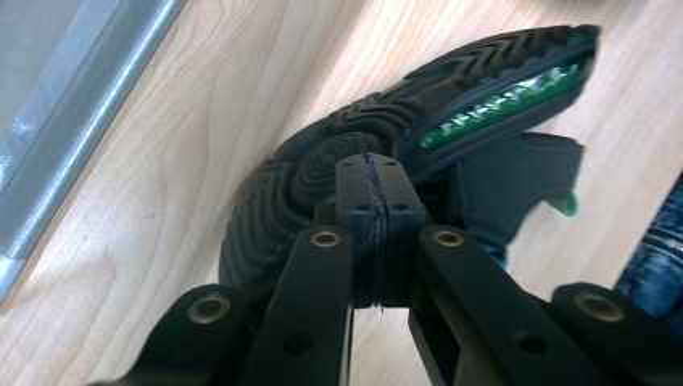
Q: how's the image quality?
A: Usable but a bit soft and low-res
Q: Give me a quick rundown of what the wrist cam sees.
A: A black sandal or shoe with a patterned sole and a shiny green section lies on its side on a light wood-grain surface, partly hidden behind the black gripper. There's a silvery-grey item with a stitched edge at upper left and some dark blue denim-like fabric at the right edge.
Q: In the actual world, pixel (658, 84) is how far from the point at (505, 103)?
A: approximately 5.8 inches
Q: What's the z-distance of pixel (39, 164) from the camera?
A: approximately 7.1 inches
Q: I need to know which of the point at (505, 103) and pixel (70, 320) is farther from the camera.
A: pixel (70, 320)
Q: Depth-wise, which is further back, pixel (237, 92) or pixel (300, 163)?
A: pixel (237, 92)
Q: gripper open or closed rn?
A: Closed, or very nearly
